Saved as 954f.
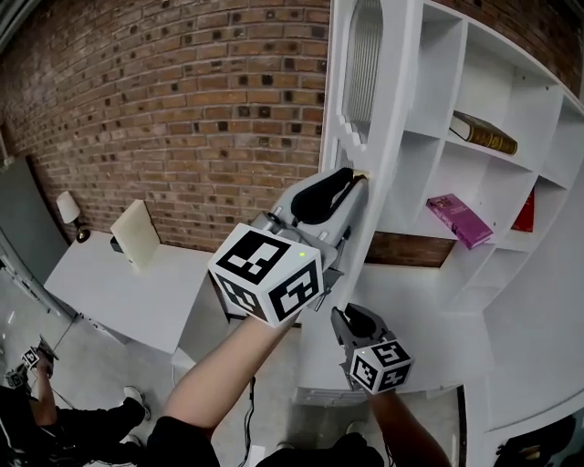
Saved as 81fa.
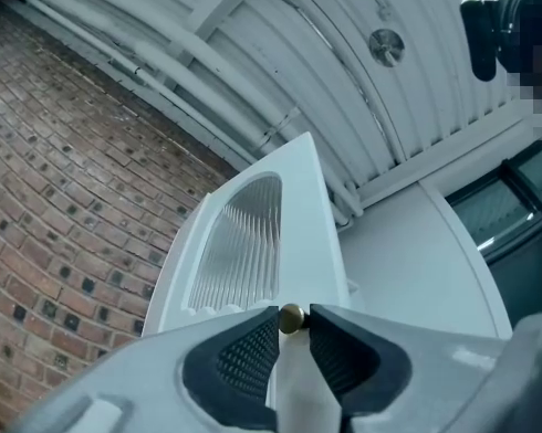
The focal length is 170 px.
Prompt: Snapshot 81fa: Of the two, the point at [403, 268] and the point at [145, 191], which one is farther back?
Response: The point at [403, 268]

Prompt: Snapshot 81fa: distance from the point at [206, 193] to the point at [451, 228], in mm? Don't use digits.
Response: One thousand six hundred eighty-five millimetres

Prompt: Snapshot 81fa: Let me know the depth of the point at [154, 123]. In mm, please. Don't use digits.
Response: Seven hundred eighty-eight millimetres

